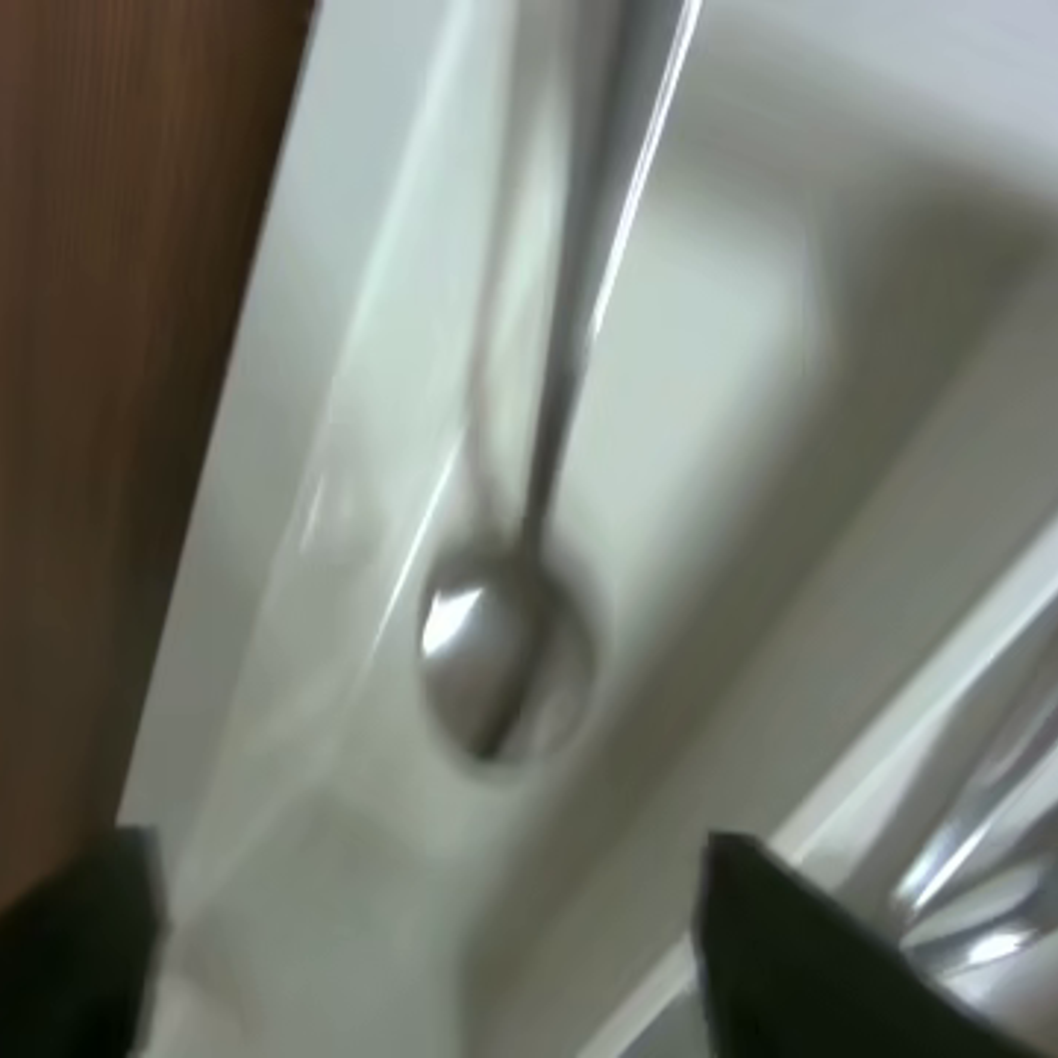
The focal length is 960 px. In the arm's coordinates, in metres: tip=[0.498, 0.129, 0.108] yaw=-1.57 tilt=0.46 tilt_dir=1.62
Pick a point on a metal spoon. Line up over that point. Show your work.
Metal spoon: pixel (506, 650)
Where the gripper would land: (676, 478)
Error right in the picture ~ -0.033 m
Error up in the picture ~ -0.049 m
Picture right, in the arm's axes = (cos(yaw), sin(yaw)) = (cos(-1.57), sin(-1.57)) = (0.001, -1.000)
Picture up, in the arm's axes = (-sin(yaw), cos(yaw)) = (1.000, 0.001)
Move = error right * picture right + error up * picture up = -0.033 * (0.001, -1.000) + (-0.049) * (1.000, 0.001) = (-0.049, 0.033) m
Goal = tip + move = (0.498, 0.129) + (-0.049, 0.033) = (0.449, 0.162) m
Length of the move = sqrt((-0.049)**2 + 0.033**2) = 0.059 m
Lined up before moving (within 0.02 m)? 0.059 >= 0.02, so no
